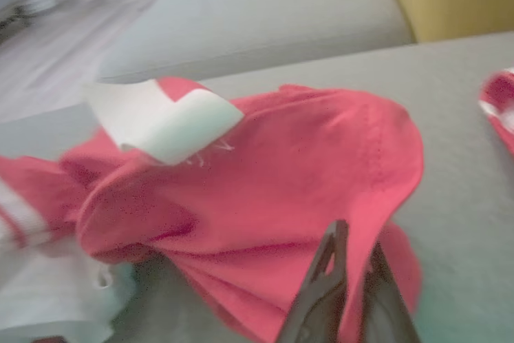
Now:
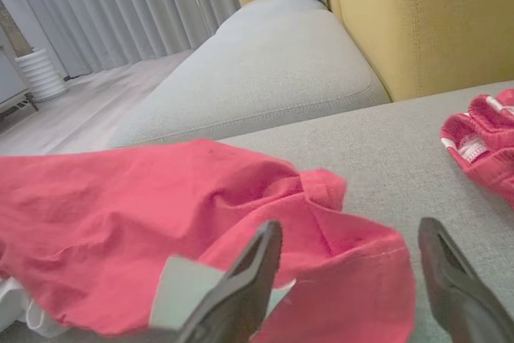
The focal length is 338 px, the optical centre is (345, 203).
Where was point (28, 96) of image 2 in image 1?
[18, 9]
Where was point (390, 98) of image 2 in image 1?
[413, 37]
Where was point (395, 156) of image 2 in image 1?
[422, 118]
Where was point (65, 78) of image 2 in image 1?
out of view
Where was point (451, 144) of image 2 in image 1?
[492, 110]
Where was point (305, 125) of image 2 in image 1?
[315, 67]
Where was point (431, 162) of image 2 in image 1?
[465, 130]
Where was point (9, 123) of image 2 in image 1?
out of view
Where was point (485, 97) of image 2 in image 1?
out of view
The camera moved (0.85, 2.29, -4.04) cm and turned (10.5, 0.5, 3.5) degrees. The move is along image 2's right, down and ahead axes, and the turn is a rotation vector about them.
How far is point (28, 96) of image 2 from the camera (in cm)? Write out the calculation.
Same point in image 1: (18, 9)
Lens distortion: too large to triangulate
Depth: about 252.1 cm
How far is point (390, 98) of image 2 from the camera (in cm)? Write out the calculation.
Same point in image 1: (413, 37)
Lens distortion: small
Corrected for the turn = (413, 37) rotated by (-10.5, -0.5, -3.5) degrees = (398, 105)
Parallax in x = 398 - 390 = 8 px, too small to triangulate
Depth: about 67.0 cm
